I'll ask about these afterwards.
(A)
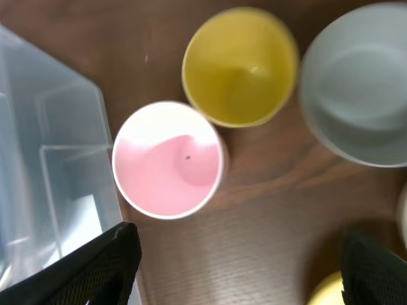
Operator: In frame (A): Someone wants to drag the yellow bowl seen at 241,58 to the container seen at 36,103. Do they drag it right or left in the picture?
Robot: left
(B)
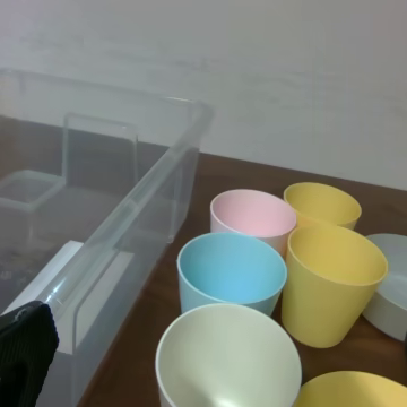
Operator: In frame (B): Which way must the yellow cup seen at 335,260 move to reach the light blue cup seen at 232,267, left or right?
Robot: left
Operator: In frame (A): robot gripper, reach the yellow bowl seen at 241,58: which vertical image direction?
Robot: up
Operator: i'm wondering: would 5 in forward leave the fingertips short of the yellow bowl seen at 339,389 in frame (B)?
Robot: Nope
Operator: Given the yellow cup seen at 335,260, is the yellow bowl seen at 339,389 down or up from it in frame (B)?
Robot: down
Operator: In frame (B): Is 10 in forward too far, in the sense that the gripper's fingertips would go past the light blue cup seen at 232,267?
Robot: Yep
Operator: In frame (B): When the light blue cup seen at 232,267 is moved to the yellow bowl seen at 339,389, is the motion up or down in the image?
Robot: down
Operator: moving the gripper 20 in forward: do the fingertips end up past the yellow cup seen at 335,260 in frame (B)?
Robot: Yep
